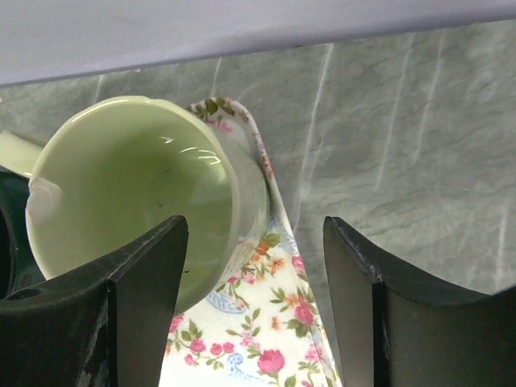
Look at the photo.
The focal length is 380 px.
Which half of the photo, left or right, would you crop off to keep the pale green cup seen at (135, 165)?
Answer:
right
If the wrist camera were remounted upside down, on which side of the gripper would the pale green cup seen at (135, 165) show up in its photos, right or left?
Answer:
right
